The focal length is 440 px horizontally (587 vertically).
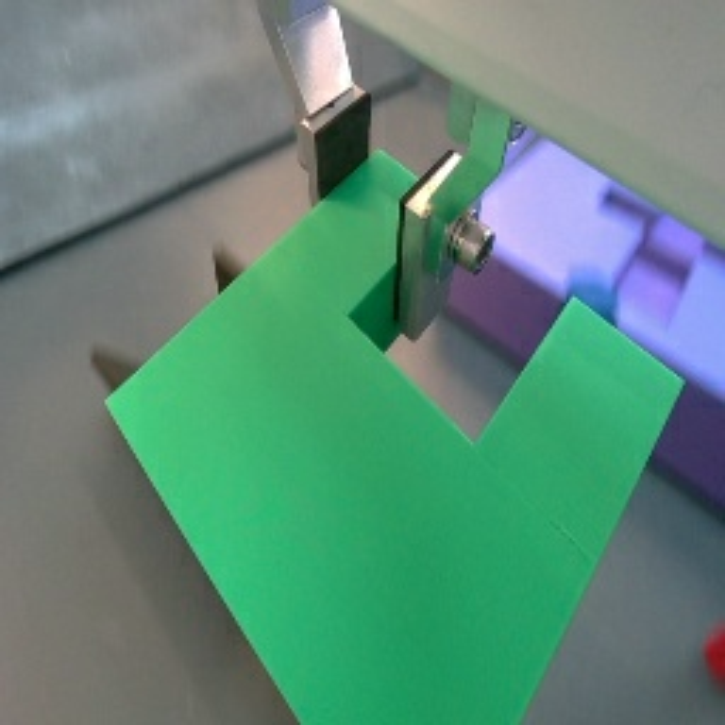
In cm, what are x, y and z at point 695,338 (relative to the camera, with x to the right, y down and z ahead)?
(18.6, -1.0, 23.9)

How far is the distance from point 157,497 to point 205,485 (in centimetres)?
14.7

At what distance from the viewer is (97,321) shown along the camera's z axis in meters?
0.303

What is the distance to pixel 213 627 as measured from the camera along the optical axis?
196 mm

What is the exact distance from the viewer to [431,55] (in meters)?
0.079

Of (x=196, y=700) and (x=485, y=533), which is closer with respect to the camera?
(x=485, y=533)

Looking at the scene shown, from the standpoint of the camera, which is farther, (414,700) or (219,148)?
(219,148)

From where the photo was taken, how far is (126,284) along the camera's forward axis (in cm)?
32.5

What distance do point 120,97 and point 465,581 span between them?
41.7cm

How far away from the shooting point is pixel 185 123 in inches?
15.98

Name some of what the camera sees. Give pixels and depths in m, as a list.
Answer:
- lavender board (627, 239): 0.293 m

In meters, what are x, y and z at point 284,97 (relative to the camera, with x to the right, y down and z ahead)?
(-0.075, -0.212, 0.469)

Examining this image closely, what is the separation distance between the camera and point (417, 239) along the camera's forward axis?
0.120 m

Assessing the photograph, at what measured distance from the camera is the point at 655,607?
0.692 feet

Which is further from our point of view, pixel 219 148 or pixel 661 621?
pixel 219 148

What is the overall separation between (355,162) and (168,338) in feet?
0.648

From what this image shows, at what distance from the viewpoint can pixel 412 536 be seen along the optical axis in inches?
3.90

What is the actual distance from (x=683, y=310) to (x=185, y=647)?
0.294m
